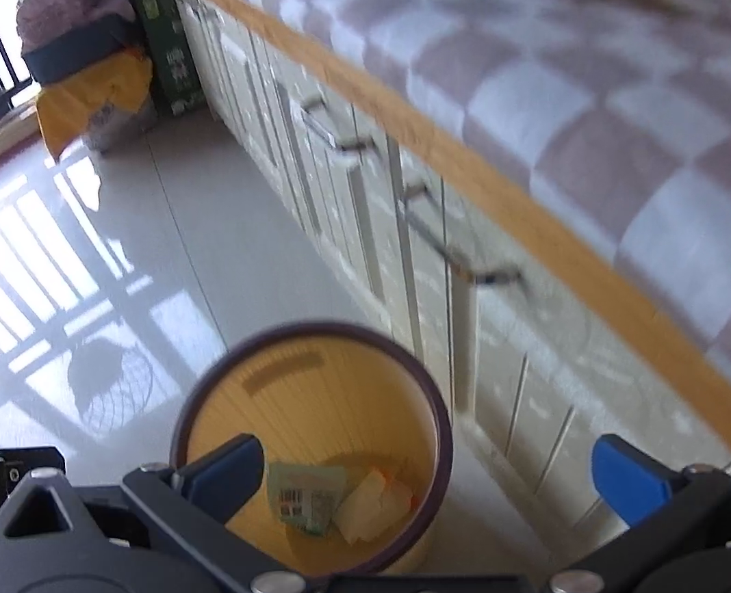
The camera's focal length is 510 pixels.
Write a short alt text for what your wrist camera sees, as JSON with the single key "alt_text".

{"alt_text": "A gripper held above an open waste bin on a shiny floor, next to a row of pale cabinets."}

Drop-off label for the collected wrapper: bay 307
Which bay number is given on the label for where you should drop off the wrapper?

The label says the wrapper should go to bay 307.

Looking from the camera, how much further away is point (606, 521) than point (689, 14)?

0.105 m

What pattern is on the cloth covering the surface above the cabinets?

The cloth has a checked pattern of alternating light and darker squares.

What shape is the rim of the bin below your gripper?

The rim of the bin is round.

